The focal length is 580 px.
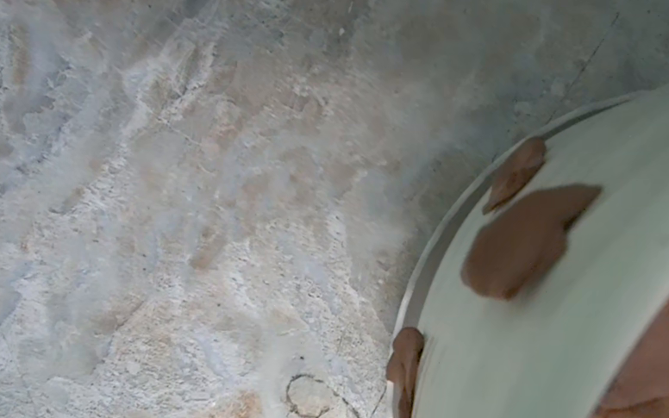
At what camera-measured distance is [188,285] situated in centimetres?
24.1

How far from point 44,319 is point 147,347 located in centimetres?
3.9

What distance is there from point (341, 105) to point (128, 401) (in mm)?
139

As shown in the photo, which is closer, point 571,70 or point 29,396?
point 571,70

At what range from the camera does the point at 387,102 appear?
0.758 feet

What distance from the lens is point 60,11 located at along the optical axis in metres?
0.24

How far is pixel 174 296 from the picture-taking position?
24.1 cm

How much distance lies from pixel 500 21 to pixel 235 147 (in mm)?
111

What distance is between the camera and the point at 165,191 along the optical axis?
240 millimetres

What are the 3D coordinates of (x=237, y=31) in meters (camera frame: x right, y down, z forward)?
(-0.033, -0.060, 0.236)

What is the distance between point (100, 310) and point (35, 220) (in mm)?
38

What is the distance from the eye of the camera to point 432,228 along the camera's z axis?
0.756ft

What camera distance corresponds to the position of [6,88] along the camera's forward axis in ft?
0.80

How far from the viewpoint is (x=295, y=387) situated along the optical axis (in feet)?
0.78

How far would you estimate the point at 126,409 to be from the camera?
0.24m

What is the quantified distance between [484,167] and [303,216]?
0.07 meters

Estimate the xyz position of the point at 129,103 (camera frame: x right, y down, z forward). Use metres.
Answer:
(-0.072, -0.034, 0.241)

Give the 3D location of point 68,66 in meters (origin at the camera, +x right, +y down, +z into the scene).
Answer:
(-0.092, -0.046, 0.242)

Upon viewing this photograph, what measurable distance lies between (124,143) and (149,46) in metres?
0.03
